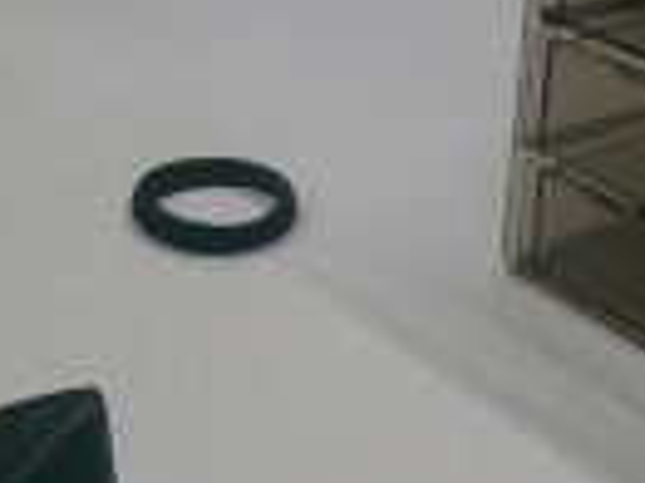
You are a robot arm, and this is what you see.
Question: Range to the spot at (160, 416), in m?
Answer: Roughly 0.243 m

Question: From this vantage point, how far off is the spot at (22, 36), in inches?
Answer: Roughly 18.1 in

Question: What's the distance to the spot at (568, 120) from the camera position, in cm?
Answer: Roughly 26.2 cm

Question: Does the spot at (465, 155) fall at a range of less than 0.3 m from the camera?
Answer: No

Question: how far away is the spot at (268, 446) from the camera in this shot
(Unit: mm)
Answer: Roughly 233 mm

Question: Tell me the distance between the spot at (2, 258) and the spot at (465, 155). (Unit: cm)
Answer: Roughly 14.6 cm

